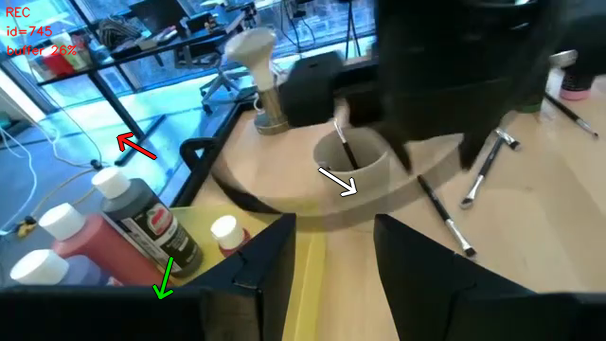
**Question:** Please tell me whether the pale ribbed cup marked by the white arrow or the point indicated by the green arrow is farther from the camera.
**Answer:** Comparing the point indicated by the green arrow and the pale ribbed cup marked by the white arrow, the more distant object is the pale ribbed cup marked by the white arrow.

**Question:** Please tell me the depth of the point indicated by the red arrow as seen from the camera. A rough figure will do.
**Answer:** From where the picture was taken, the point indicated by the red arrow is about 10 feet away.

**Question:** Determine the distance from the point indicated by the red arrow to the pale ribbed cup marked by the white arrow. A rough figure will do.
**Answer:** distance from the point indicated by the red arrow to the pale ribbed cup marked by the white arrow is roughly 11 feet

